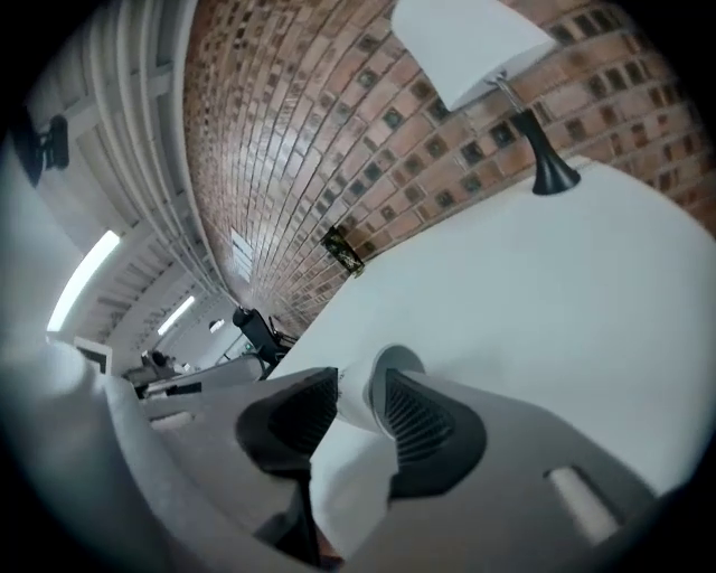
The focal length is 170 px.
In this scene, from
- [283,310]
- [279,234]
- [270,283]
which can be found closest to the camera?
[279,234]

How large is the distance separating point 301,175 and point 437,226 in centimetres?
52.5

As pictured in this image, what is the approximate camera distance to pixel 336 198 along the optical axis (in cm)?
56.8

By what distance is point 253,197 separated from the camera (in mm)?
800

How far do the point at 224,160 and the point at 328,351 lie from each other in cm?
117.5

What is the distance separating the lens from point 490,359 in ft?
0.40

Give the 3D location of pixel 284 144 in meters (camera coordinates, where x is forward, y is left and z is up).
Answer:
(0.487, 0.277, 0.517)

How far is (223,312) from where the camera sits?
12.887 ft

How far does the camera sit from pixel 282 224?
33.07 inches

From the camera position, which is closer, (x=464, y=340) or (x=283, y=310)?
(x=464, y=340)

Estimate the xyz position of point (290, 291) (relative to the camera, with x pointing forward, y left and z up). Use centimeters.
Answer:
(151.6, 65.2, -6.5)

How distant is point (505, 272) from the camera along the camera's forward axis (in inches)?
6.82

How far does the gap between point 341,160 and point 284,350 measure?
167.5cm

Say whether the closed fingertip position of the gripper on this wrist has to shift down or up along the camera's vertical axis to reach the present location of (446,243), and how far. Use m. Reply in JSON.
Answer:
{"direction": "up", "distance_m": 0.142}

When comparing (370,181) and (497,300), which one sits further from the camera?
(370,181)

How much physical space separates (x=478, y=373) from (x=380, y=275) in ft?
1.21

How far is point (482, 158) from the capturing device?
27.9 centimetres

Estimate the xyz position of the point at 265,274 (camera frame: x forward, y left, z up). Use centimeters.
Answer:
(157.4, 94.9, 10.0)

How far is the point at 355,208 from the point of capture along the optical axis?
0.56 meters

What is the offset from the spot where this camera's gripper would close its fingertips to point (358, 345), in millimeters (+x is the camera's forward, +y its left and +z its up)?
(183, -5, -55)

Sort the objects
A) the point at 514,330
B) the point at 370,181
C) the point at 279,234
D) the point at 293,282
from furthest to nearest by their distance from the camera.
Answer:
the point at 293,282 > the point at 279,234 > the point at 370,181 > the point at 514,330

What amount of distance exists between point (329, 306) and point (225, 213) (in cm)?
132.4

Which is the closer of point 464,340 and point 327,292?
point 464,340

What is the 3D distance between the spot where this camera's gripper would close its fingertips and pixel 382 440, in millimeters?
105

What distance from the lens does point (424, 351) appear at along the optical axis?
184 millimetres

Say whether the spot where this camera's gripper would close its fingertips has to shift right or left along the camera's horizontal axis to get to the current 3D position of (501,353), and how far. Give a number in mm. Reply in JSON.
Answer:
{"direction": "right", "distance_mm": 134}

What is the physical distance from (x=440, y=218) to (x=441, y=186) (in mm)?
92
